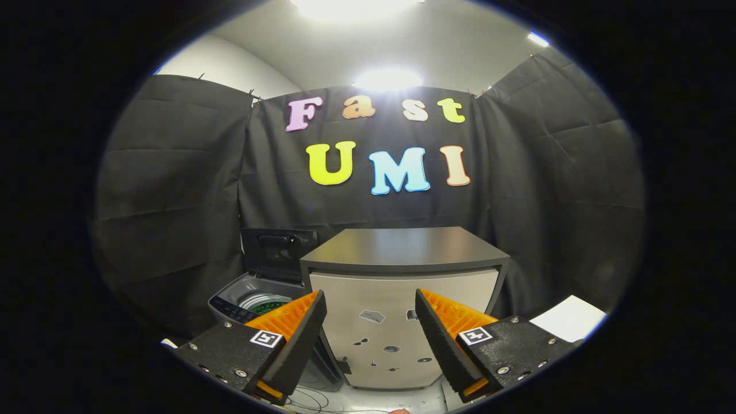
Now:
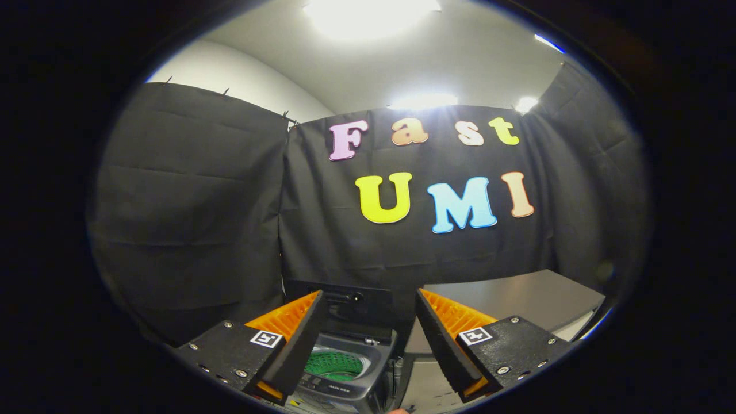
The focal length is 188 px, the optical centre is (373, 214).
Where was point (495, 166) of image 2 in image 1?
[436, 140]
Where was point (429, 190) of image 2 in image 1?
[370, 156]
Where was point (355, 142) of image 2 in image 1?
[309, 116]
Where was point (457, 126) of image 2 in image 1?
[404, 104]
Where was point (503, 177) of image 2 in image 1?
[442, 149]
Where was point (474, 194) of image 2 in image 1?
[410, 161]
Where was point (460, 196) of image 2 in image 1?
[397, 163]
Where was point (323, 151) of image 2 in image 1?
[280, 123]
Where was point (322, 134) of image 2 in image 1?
[281, 109]
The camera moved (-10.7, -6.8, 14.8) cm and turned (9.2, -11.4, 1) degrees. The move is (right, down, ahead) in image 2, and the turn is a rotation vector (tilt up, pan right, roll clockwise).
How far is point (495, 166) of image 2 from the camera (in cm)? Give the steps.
Same point in image 1: (436, 140)
Lens distortion: too large to triangulate
Depth by eye ≈ 87.9 cm
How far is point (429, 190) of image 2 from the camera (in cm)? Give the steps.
Same point in image 1: (370, 156)
Lens distortion: too large to triangulate
Depth by eye ≈ 98.9 cm
